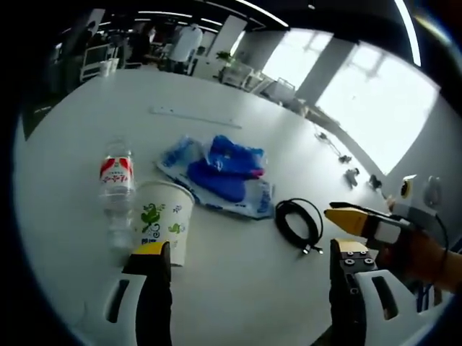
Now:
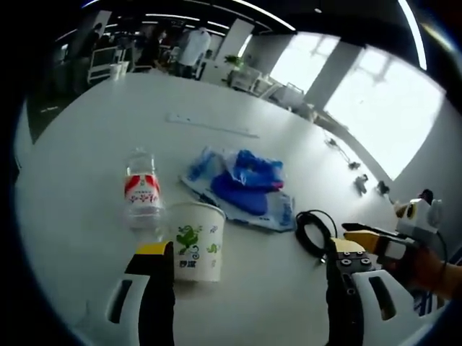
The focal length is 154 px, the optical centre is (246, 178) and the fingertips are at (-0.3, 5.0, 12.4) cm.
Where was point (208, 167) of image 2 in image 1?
[185, 154]
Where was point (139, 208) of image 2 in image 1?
[111, 189]
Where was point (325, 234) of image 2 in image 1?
[309, 224]
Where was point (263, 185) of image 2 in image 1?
[240, 172]
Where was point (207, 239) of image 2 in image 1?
[169, 218]
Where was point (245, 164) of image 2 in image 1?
[221, 150]
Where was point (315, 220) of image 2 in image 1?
[299, 210]
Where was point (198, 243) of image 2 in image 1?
[159, 221]
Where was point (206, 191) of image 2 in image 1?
[180, 176]
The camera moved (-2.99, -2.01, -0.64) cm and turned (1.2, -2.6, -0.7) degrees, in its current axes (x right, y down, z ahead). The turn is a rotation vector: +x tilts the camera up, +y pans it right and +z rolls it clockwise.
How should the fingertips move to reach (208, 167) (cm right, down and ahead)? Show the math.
In image 1: (185, 154)
Lens distortion: too large to triangulate
Depth by eye ≈ 27.4 cm
Right of the camera ≈ -6.9 cm
Down from the camera ≈ -1.9 cm
Offset = (right, down, depth) - fingertips = (-6.9, -1.9, 27.4) - (-0.3, 5.0, 12.4) = (-6.6, -6.9, 15.0) cm
Between the fingers? no
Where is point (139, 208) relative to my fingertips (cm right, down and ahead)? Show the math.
In image 1: (111, 189)
Lens distortion: too large to triangulate
Depth by eye ≈ 13.2 cm
Right of the camera ≈ -11.3 cm
Down from the camera ≈ 3.3 cm
Offset = (right, down, depth) - fingertips = (-11.3, 3.3, 13.2) - (-0.3, 5.0, 12.4) = (-11.0, -1.7, 0.8) cm
Between the fingers? no
